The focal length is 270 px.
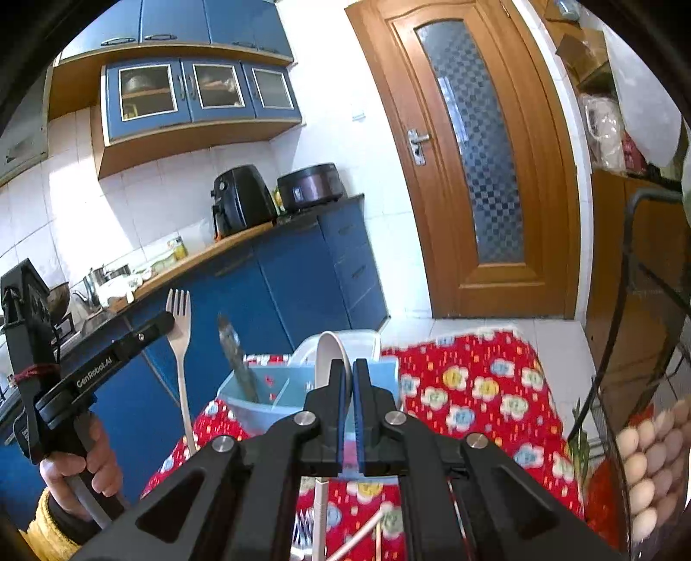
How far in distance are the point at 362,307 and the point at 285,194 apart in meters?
0.720

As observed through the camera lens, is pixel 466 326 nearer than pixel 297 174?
No

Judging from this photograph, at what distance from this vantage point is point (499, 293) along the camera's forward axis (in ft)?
4.062

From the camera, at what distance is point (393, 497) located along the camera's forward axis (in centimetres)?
21.4

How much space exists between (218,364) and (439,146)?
1.268 m

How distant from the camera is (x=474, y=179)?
1043mm

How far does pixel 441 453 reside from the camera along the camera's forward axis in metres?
0.065

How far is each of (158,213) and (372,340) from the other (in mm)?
1147

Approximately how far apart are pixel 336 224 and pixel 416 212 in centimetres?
41.7

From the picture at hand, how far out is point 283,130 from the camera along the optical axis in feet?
4.397

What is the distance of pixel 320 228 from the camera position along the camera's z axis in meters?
1.124

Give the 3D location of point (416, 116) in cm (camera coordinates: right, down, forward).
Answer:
(33.5, -87.2, 100.5)

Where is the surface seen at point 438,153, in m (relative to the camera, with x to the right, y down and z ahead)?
(0.435, -0.689, 1.059)

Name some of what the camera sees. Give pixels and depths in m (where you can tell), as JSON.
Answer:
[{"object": "red flowered tablecloth", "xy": [475, 388], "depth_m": 0.329}, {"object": "metal utensil", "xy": [235, 358], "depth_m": 0.291}, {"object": "white spoon", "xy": [329, 353], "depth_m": 0.131}, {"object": "cream plastic fork", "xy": [180, 340], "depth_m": 0.201}, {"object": "light blue utensil box", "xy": [258, 401]}]

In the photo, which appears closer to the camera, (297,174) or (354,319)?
(297,174)

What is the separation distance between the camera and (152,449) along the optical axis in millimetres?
499

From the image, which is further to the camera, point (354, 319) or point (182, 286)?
point (354, 319)

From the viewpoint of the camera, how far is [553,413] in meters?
0.237
